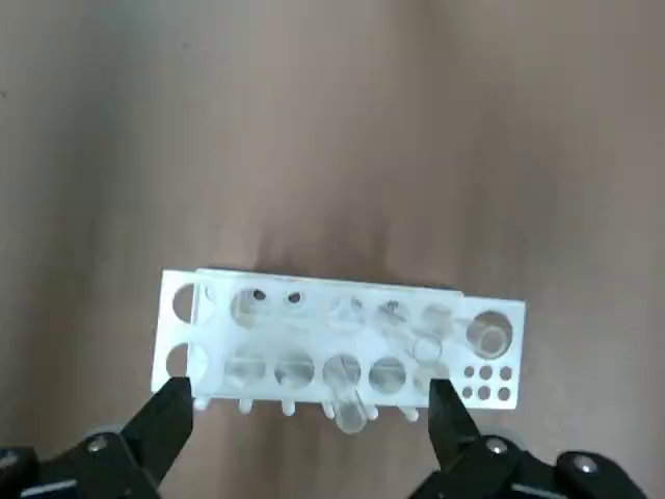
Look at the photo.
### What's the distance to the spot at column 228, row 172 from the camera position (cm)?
About 32.3 cm.

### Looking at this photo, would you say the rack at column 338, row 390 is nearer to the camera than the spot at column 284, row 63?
Yes

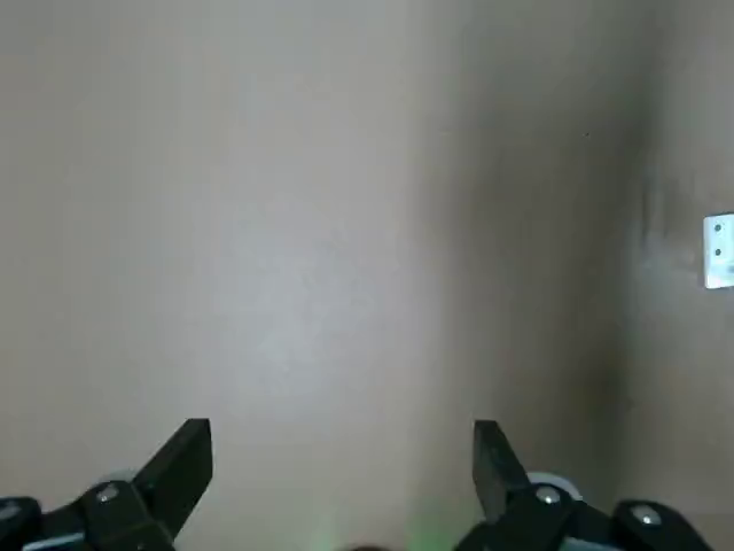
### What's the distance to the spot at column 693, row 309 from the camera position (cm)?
About 62.3 cm.

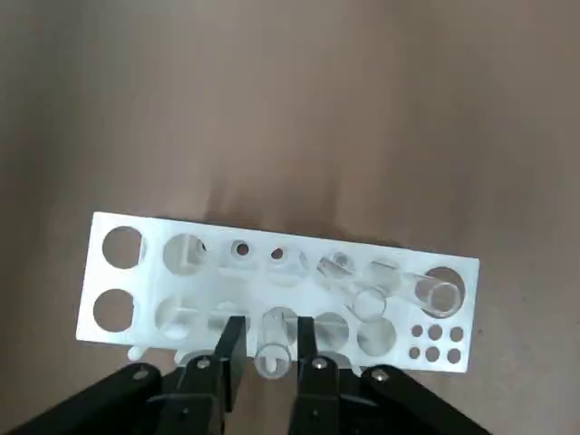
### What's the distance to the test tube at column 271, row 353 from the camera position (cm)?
About 16.6 cm.

